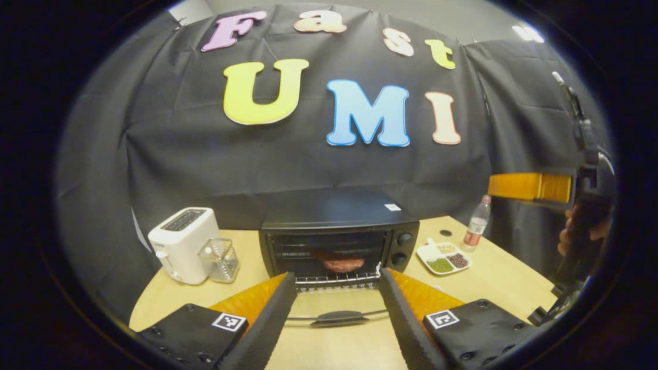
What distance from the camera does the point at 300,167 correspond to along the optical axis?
0.690 meters

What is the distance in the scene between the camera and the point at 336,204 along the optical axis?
0.507 metres

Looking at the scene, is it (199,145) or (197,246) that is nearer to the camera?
(197,246)

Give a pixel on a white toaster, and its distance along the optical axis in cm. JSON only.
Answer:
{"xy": [184, 251], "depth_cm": 31.6}

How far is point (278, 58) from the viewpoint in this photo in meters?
0.577

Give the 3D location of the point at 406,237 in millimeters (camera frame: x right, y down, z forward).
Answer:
(172, 133, 381)

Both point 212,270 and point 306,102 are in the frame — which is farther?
point 306,102

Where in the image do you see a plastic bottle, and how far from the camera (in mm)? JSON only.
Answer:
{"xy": [478, 223], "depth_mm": 452}

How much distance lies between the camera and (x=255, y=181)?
666mm

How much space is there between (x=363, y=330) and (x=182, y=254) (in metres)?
0.436

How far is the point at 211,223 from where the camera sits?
0.472 metres

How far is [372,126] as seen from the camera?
70.3cm

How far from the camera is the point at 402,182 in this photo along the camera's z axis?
2.530 feet

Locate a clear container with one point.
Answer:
(220, 259)

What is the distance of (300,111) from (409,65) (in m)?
0.569

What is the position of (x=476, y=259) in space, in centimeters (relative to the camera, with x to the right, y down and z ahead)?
(48.5, 27.8, 43.2)

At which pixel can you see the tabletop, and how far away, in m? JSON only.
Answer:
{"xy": [445, 233], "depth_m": 0.638}

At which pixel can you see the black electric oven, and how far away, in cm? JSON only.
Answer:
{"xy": [338, 211], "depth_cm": 45.0}

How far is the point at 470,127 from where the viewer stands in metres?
0.745

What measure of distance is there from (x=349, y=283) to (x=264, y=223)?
0.867 ft

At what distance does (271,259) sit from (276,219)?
11.0 cm

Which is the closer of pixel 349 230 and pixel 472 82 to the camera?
pixel 349 230
